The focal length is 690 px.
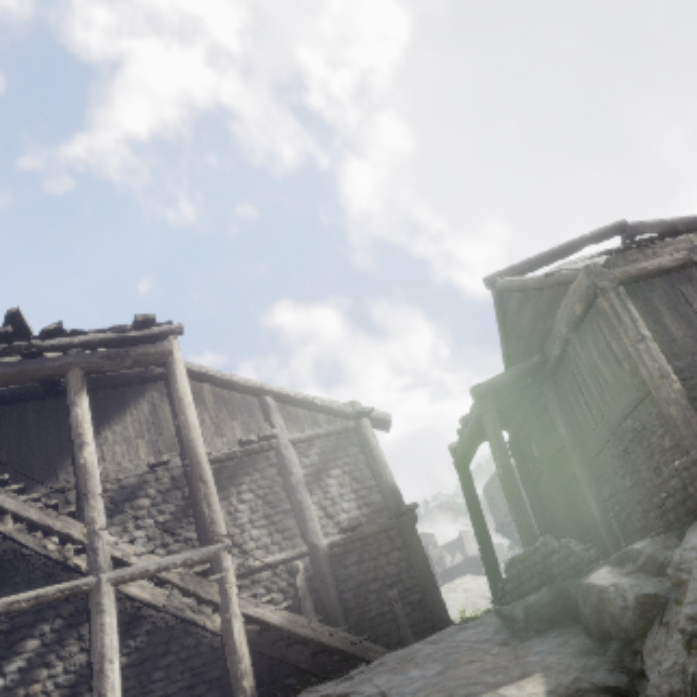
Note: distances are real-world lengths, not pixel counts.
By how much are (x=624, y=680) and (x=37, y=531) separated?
41.2ft

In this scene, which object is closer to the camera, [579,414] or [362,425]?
[579,414]

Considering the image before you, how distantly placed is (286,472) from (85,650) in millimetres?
5730

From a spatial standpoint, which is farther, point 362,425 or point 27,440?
point 362,425

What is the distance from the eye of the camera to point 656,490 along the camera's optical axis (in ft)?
49.6

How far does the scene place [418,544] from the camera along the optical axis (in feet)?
62.5

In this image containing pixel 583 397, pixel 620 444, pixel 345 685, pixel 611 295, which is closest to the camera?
pixel 345 685

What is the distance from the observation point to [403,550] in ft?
62.3

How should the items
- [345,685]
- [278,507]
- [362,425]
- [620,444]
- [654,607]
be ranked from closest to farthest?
1. [654,607]
2. [345,685]
3. [620,444]
4. [278,507]
5. [362,425]

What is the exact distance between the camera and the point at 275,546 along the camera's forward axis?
60.0 ft

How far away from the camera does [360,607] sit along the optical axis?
18013 mm

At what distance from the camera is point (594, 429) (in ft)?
56.4

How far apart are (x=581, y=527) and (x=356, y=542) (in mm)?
6133

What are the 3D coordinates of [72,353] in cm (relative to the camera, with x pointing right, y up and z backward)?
(-647, 4, -1713)

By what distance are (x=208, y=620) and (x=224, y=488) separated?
3070 mm

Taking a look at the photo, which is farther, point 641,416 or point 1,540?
point 1,540

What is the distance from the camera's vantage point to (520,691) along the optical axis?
11213mm

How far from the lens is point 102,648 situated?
14.3m

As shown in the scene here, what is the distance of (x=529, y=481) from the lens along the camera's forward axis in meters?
22.6

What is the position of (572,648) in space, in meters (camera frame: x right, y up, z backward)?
(3.66, -4.69, -11.94)

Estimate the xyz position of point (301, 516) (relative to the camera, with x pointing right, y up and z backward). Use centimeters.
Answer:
(-110, -405, -1869)

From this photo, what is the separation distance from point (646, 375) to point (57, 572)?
44.2 feet

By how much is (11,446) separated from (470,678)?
1207 cm
